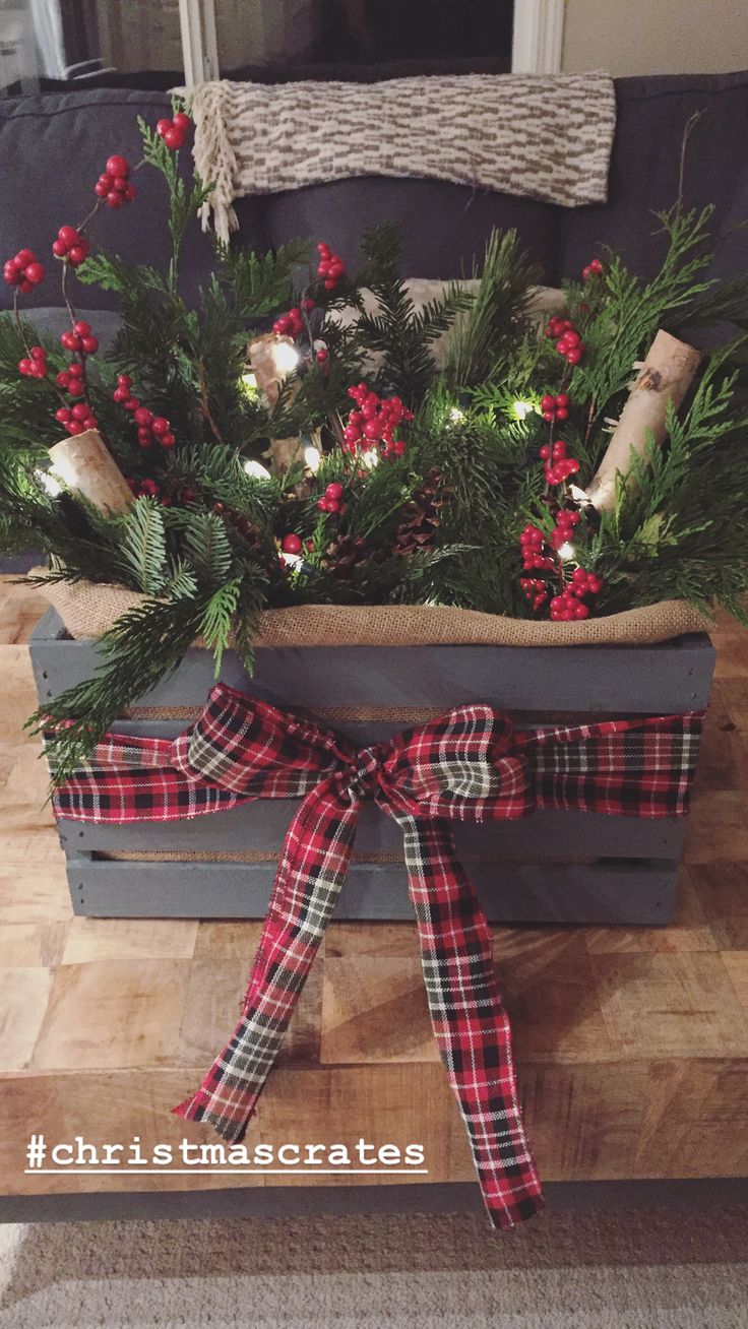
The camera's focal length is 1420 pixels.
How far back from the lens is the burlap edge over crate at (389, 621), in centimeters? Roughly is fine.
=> 90 cm.
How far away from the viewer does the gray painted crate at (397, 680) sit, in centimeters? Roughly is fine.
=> 93 cm.
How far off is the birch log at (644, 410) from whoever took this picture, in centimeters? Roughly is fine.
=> 100 cm.
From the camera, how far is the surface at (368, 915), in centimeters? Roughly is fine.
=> 103 cm.
